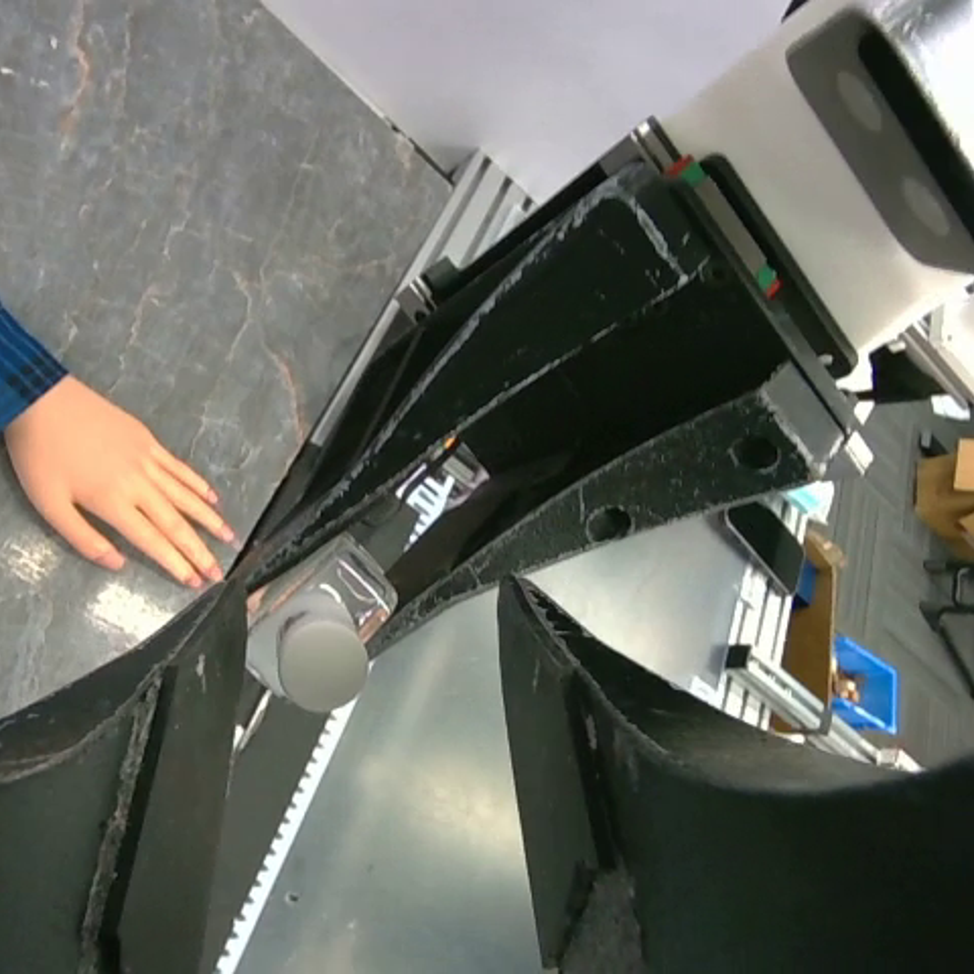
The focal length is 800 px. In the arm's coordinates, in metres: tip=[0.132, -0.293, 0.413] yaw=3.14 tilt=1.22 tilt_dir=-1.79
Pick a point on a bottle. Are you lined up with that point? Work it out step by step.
Bottle: at (313, 619)
Going straight down, the gripper lands at: (333, 599)
Gap right in the picture ≈ -0.014 m
Gap up in the picture ≈ -0.007 m
Picture right, in the arm's axes = (cos(yaw), sin(yaw)) = (cos(3.14), sin(3.14)) = (-1.000, 0.002)
Picture up, in the arm's axes = (-sin(yaw), cos(yaw)) = (-0.002, -1.000)
Move = gap right × picture right + gap up × picture up = -0.014 × (-1.000, 0.002) + (-0.007) × (-0.002, -1.000) = (0.014, 0.007) m
New position = tip + move = (0.132, -0.293) + (0.014, 0.007) = (0.146, -0.286) m
Distance to move = √(0.014² + 0.007²) = 0.016 m
Lined up (within 0.02 m)? 0.016 < 0.02, so yes
